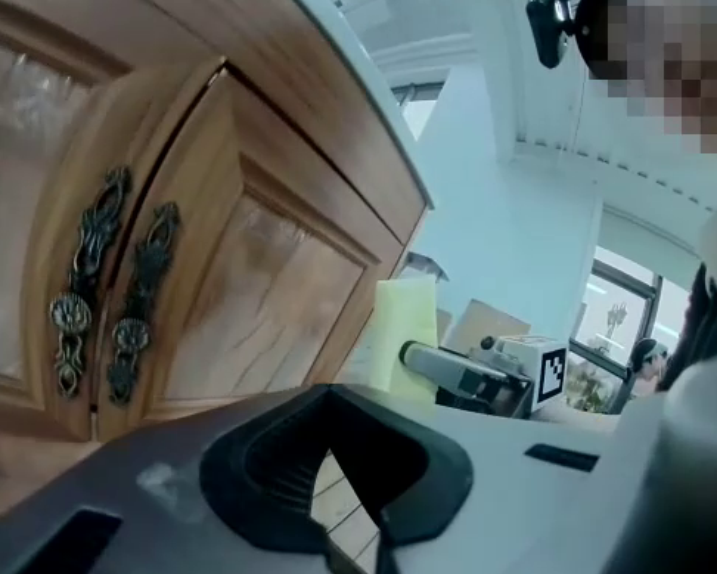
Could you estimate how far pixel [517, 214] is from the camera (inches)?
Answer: 80.8
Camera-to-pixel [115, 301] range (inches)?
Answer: 3.2
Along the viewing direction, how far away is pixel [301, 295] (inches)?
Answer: 8.1
